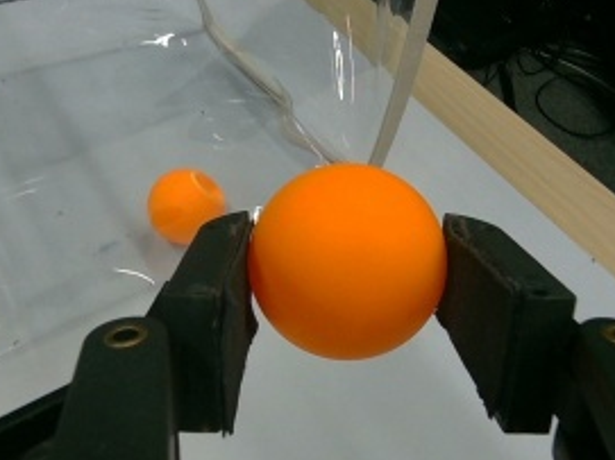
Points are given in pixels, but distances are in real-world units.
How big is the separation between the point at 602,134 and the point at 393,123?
1.478m

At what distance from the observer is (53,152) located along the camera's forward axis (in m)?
0.294

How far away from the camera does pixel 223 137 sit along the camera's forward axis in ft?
1.066

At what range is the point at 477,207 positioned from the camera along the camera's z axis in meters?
0.327

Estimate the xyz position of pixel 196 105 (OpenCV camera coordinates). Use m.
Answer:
(-0.077, -0.086, 0.339)

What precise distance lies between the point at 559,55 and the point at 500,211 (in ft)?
5.403

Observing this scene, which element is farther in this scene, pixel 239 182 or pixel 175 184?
pixel 239 182

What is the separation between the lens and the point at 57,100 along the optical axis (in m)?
0.319

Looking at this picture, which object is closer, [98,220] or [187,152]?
[98,220]

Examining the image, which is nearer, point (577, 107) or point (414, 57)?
point (414, 57)

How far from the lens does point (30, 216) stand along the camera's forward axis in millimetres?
266

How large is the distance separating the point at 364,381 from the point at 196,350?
0.189m

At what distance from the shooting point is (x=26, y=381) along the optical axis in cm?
21.8

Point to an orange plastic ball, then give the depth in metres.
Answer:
[348, 259], 0.077 metres

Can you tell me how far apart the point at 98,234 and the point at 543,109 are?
1541mm

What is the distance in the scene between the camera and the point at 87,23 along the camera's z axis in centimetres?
36.8

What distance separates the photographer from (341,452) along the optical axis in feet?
0.732

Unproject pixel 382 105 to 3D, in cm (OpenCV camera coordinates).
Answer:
(5.6, -9.4, 37.0)
